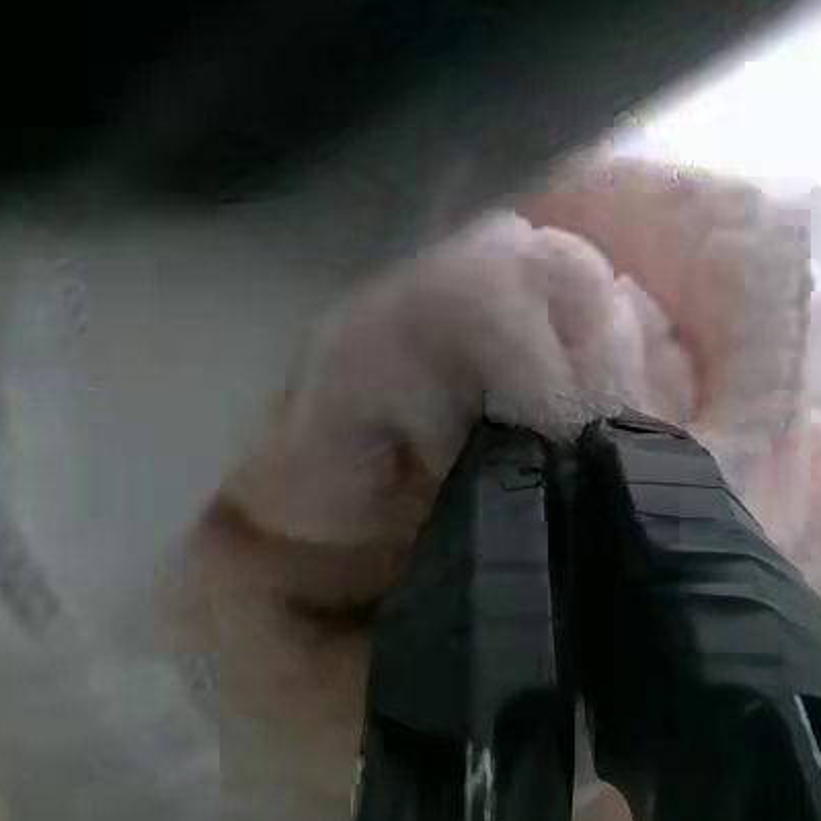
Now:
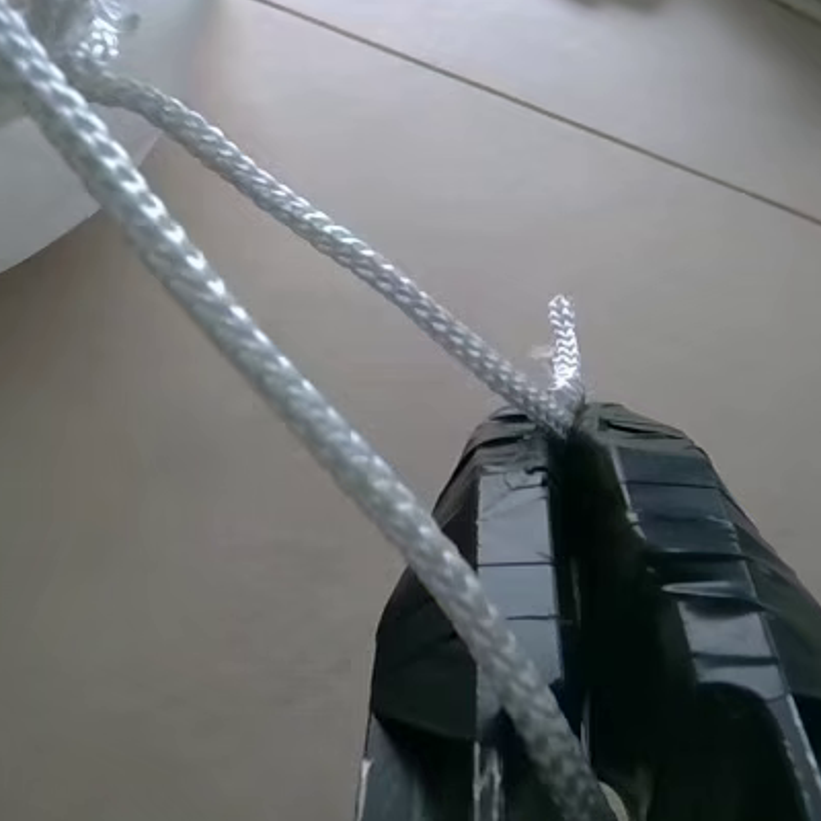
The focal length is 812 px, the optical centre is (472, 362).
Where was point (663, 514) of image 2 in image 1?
on the gripper
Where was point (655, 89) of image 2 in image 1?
out of view
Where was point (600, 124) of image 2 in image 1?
out of view
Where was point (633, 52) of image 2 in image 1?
out of view
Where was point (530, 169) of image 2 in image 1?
out of view
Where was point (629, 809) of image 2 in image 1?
on the gripper
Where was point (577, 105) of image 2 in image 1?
out of view
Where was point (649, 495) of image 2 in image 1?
on the gripper
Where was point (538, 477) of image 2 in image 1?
on the gripper
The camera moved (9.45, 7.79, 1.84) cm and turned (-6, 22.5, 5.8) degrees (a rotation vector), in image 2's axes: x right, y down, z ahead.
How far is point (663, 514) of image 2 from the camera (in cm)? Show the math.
In image 1: it moves with the camera, so can't triangulate
Depth ≈ 6.5 cm
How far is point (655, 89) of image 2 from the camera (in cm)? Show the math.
In image 1: out of view, so can't triangulate
Depth ≈ 23.6 cm
